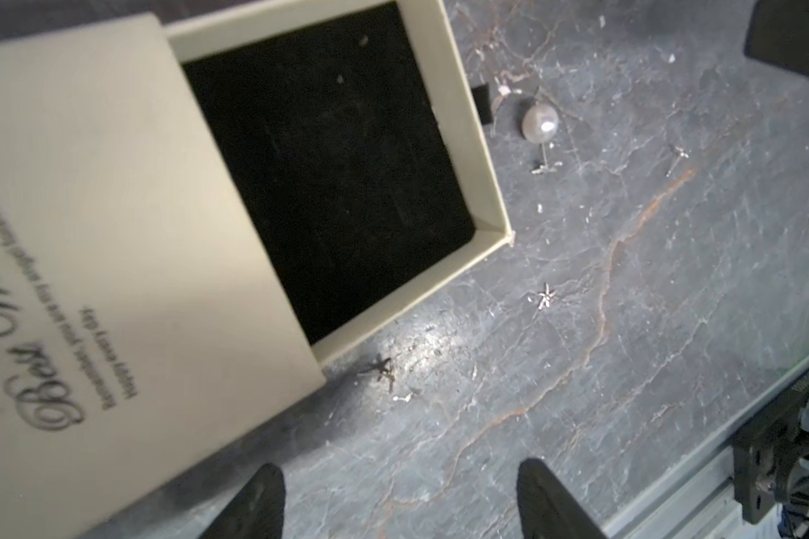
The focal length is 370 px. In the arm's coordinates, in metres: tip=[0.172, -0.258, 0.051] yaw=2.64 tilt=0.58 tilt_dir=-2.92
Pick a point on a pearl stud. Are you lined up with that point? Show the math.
Pearl stud: at (539, 123)
Going straight down, the gripper lands at: (349, 418)
Error right in the image ≈ 0.076 m
Error up in the image ≈ 0.101 m
Image right, in the arm's axes = (cos(yaw), sin(yaw)) = (cos(2.64), sin(2.64)) = (-0.877, 0.481)
Image up, in the arm's axes = (-sin(yaw), cos(yaw)) = (-0.481, -0.877)
Move = error right × image right + error up × image up = 0.076 × (-0.877, 0.481) + 0.101 × (-0.481, -0.877) = (-0.115, -0.052) m
New position = tip + move = (0.172, -0.258) + (-0.115, -0.052) = (0.057, -0.310) m
Length of the move = √((-0.115)² + (-0.052)²) = 0.126 m
Lined up (within 0.02 m)? 0.126 ≥ 0.02, so no
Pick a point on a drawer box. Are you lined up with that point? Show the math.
Drawer box: at (473, 146)
Going straight down, the gripper lands at: (349, 418)
Error right in the image ≈ 0.035 m
Error up in the image ≈ 0.086 m
Image right, in the arm's axes = (cos(yaw), sin(yaw)) = (cos(2.64), sin(2.64)) = (-0.877, 0.481)
Image up, in the arm's axes = (-sin(yaw), cos(yaw)) = (-0.481, -0.877)
Move = error right × image right + error up × image up = 0.035 × (-0.877, 0.481) + 0.086 × (-0.481, -0.877) = (-0.072, -0.059) m
New position = tip + move = (0.172, -0.258) + (-0.072, -0.059) = (0.100, -0.317) m
Length of the move = √((-0.072)² + (-0.059)²) = 0.093 m
Lined up (within 0.02 m)? 0.093 ≥ 0.02, so no
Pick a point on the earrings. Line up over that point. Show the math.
Earrings: at (545, 298)
Going straight down, the gripper lands at: (349, 418)
Error right in the image ≈ 0.092 m
Error up in the image ≈ 0.033 m
Image right, in the arm's axes = (cos(yaw), sin(yaw)) = (cos(2.64), sin(2.64)) = (-0.877, 0.481)
Image up, in the arm's axes = (-sin(yaw), cos(yaw)) = (-0.481, -0.877)
Move = error right × image right + error up × image up = 0.092 × (-0.877, 0.481) + 0.033 × (-0.481, -0.877) = (-0.097, 0.015) m
New position = tip + move = (0.172, -0.258) + (-0.097, 0.015) = (0.075, -0.243) m
Length of the move = √((-0.097)² + 0.015²) = 0.098 m
Already lined up (within 0.02 m)? 0.098 ≥ 0.02, so no
